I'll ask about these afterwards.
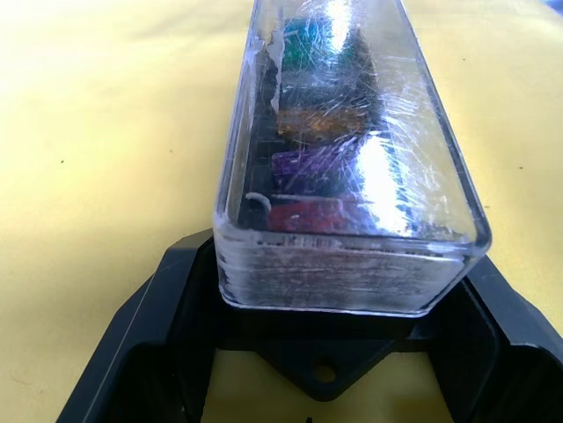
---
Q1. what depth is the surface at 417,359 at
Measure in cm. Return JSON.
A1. {"estimate_cm": 7.8}

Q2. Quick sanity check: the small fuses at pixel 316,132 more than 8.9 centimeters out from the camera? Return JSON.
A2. {"estimate": false}

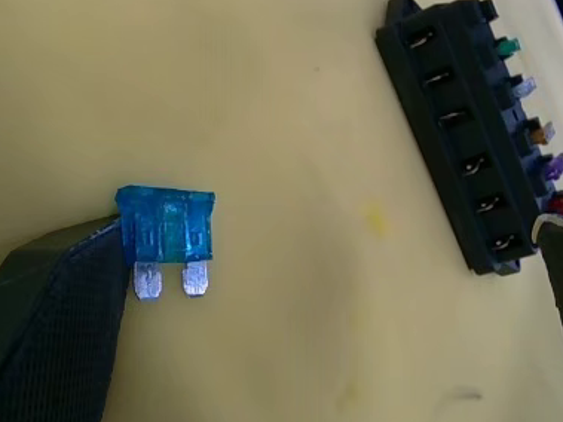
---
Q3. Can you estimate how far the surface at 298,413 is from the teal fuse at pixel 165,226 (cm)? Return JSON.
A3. {"estimate_cm": 4.3}

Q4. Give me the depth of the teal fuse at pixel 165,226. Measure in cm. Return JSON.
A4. {"estimate_cm": 9.9}

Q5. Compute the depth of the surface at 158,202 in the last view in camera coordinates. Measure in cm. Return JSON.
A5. {"estimate_cm": 9.8}

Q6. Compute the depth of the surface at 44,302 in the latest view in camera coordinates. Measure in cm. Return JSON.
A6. {"estimate_cm": 6.6}

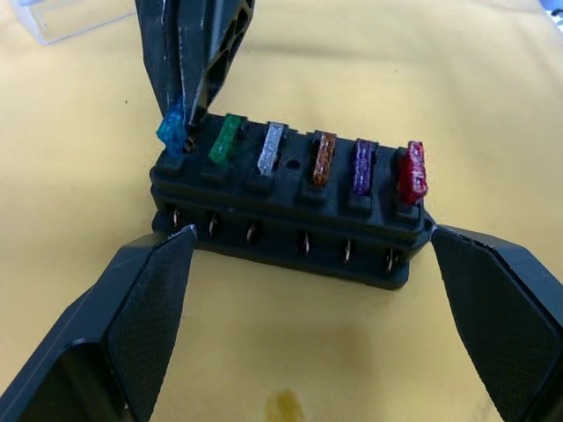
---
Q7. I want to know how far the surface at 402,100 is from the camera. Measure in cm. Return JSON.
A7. {"estimate_cm": 18.5}

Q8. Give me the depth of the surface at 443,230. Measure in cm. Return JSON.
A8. {"estimate_cm": 9.6}

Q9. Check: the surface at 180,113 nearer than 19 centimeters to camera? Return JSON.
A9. {"estimate": true}

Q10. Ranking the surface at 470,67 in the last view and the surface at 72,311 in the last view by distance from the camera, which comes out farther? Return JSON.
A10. {"estimate": "surface at 470,67 in the last view"}

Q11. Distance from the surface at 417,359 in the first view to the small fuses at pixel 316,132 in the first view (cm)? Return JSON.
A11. {"estimate_cm": 5.5}

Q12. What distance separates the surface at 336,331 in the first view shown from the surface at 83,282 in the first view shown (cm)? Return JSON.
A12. {"estimate_cm": 6.8}

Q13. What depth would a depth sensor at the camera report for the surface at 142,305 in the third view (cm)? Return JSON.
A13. {"estimate_cm": 6.7}

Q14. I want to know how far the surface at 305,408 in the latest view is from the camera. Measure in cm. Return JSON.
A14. {"estimate_cm": 10.2}

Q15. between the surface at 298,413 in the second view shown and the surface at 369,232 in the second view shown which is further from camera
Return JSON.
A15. {"estimate": "surface at 369,232 in the second view shown"}

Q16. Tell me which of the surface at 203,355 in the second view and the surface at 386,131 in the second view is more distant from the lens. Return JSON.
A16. {"estimate": "surface at 386,131 in the second view"}

